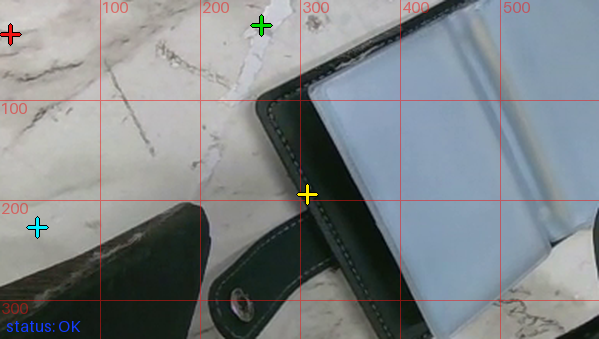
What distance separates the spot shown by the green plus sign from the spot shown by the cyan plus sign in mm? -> 90mm
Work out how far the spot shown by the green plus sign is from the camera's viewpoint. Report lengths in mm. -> 224mm
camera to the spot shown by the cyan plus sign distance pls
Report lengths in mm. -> 215mm
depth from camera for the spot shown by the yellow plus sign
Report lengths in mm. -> 223mm
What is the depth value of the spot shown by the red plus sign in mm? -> 210mm
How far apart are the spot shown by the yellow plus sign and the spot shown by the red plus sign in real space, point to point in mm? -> 98mm
